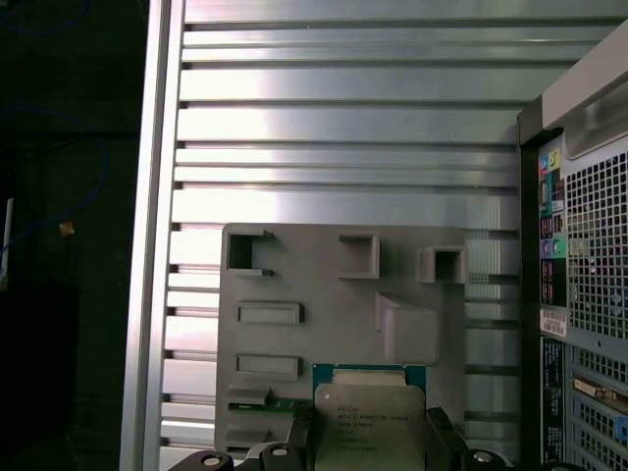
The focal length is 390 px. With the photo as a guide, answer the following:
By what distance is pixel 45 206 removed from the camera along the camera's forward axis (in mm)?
1251

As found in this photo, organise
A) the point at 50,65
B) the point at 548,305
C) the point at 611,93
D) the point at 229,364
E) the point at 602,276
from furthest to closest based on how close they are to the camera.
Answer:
the point at 50,65 → the point at 229,364 → the point at 548,305 → the point at 611,93 → the point at 602,276

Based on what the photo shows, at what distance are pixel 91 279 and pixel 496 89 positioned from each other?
126.3 cm

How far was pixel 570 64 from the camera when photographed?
13.65 inches

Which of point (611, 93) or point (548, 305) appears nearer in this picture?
point (611, 93)

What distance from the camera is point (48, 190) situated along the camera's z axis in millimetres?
1255

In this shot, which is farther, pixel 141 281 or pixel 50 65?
pixel 50 65

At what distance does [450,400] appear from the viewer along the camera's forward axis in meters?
0.332

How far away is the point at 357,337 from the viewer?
0.340 meters

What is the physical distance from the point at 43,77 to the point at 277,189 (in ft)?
4.522

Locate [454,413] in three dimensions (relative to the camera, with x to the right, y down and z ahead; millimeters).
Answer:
(121, 149, 331)

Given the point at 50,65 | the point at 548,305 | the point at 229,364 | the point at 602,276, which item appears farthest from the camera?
the point at 50,65

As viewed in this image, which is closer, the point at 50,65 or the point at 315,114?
the point at 315,114

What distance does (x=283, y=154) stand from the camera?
0.364 meters

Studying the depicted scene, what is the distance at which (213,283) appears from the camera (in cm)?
36.1

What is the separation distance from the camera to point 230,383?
1.132 feet

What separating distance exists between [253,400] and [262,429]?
1.53 inches

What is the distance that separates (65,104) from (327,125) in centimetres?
129.2

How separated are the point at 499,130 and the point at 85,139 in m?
1.316

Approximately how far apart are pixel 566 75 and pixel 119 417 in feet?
4.508

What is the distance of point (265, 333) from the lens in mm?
346

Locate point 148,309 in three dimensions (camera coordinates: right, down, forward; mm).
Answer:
(-157, 66, 366)

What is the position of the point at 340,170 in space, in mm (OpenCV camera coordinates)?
(25, -64, 359)
